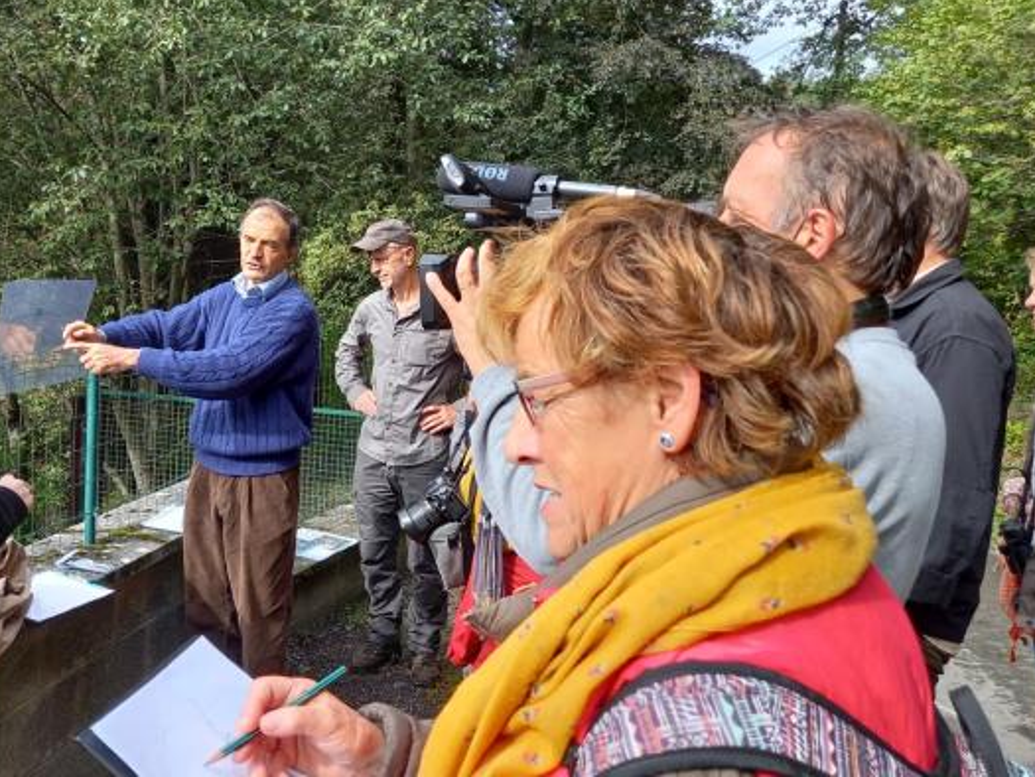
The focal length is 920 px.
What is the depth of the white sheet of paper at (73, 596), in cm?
292.6
